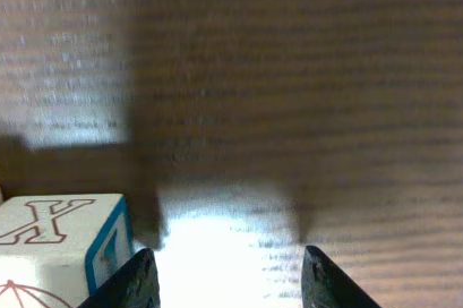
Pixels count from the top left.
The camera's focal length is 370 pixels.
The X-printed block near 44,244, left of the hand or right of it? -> Left
